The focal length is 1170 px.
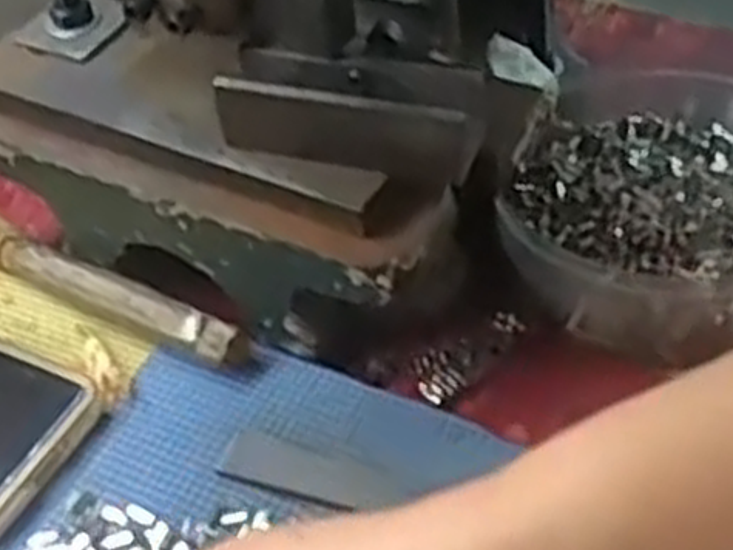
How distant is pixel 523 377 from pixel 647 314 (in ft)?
0.169

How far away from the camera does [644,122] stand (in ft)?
1.717

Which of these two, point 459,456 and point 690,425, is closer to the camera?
point 690,425

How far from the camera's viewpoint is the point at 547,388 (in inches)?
17.33

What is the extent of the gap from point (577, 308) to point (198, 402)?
0.149 meters

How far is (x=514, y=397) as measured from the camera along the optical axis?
0.440 meters

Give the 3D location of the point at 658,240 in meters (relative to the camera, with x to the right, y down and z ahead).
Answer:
(0.113, -0.013, 0.454)

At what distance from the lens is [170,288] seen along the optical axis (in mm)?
465

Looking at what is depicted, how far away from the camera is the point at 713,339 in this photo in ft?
1.419

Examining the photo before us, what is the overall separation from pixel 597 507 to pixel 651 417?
0.029 m

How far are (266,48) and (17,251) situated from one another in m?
0.152

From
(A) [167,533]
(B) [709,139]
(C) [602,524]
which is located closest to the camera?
(C) [602,524]

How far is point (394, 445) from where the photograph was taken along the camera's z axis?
421 mm

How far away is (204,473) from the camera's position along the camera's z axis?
41.6 cm

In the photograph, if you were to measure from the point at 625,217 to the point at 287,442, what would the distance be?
0.526 feet

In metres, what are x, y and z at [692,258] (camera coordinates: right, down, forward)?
(0.124, -0.006, 0.447)

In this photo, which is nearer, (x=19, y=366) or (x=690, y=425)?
(x=690, y=425)

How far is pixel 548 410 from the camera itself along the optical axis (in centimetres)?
43.5

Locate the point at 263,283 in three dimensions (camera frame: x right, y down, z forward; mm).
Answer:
(-38, 3, 433)

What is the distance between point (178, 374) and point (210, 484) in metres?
0.055

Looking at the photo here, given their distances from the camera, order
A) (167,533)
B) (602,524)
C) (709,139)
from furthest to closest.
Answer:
(709,139) > (167,533) > (602,524)

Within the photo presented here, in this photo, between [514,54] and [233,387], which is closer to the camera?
[233,387]

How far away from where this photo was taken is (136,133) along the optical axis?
44.1 cm
